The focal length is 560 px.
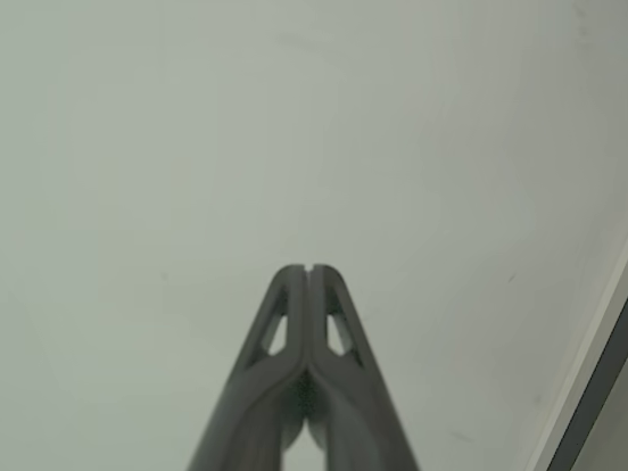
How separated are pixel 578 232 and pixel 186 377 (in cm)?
51.7

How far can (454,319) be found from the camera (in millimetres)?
696

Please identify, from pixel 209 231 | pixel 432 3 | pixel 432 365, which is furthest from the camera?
pixel 432 365

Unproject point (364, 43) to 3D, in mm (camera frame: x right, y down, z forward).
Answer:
(45, -183, 532)

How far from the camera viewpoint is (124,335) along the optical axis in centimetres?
67.9

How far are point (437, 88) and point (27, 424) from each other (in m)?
0.681

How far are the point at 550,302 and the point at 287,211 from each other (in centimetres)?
35.4

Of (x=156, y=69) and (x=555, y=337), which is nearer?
(x=156, y=69)

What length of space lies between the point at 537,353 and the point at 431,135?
34.9 cm

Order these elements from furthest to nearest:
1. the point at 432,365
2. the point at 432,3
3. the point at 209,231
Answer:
the point at 432,365
the point at 209,231
the point at 432,3

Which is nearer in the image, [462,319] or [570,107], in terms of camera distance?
[570,107]

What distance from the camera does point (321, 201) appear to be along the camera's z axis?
608mm

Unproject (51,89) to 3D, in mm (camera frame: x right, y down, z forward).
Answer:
(-257, -141, 534)

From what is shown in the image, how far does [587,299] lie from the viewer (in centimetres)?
69.7

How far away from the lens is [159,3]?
505mm

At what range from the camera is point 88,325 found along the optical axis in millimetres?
670

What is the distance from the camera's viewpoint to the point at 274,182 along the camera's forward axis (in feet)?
1.949

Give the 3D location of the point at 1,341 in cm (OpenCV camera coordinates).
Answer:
(-39.0, 13.2, 67.3)

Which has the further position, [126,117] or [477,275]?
[477,275]

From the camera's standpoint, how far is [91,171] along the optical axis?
1.890ft

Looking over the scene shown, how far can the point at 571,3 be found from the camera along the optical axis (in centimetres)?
52.7

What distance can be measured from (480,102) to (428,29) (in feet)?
0.309

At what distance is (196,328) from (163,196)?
0.588 ft
